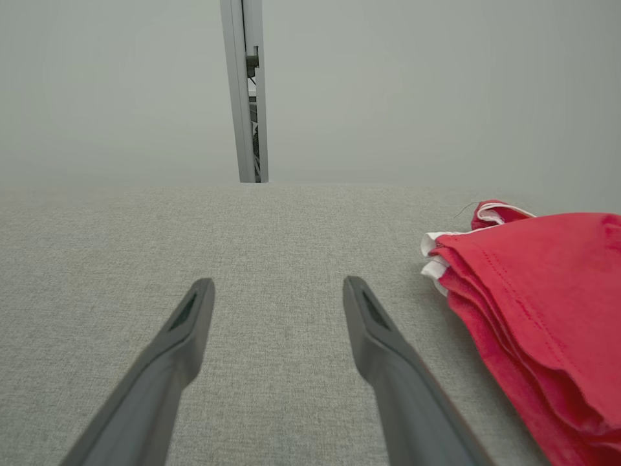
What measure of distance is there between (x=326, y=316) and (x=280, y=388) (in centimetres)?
6.1

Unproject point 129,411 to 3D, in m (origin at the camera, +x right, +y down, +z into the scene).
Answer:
(-0.035, 0.035, 0.056)

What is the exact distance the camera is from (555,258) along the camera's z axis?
194 mm

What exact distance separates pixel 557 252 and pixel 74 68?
78.5 centimetres

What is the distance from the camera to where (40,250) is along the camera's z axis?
0.863ft

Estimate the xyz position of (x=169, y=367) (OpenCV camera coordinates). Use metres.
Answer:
(-0.033, 0.031, 0.068)

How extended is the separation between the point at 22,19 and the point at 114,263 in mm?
619

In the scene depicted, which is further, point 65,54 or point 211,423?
point 65,54

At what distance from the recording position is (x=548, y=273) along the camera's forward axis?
0.609 ft

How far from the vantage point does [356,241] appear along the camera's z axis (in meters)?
0.30

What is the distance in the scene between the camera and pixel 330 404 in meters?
0.17

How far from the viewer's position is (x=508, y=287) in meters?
0.18

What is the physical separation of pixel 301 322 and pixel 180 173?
1.995 ft

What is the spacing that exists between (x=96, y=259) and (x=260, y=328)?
0.536 ft

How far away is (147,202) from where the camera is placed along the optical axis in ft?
1.18

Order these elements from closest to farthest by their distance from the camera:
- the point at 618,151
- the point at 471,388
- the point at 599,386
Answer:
1. the point at 599,386
2. the point at 471,388
3. the point at 618,151

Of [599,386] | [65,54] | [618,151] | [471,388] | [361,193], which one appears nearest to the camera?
[599,386]

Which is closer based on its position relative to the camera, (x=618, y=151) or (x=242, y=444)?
(x=242, y=444)

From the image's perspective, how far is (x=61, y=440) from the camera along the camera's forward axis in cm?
13.7

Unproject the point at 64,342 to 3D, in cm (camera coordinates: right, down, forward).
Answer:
(-15.7, 6.9, 18.1)

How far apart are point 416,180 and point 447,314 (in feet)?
1.88

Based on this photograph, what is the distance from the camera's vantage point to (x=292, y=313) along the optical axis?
21.5 cm

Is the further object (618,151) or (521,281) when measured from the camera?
(618,151)
